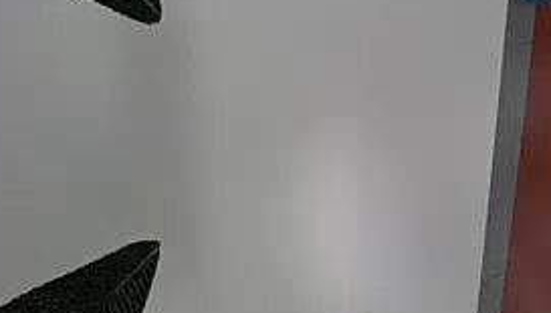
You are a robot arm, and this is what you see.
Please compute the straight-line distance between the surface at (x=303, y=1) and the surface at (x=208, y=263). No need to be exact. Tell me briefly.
Close to 21 cm.
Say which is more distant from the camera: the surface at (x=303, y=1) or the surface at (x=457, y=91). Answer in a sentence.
The surface at (x=457, y=91) is farther.
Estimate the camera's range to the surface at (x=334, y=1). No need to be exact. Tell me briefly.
33 cm from the camera.
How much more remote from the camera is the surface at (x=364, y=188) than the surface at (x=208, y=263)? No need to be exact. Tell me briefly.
6 cm, approximately.
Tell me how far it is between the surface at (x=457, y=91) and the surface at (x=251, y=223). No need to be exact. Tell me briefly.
Around 25 cm, point to point.
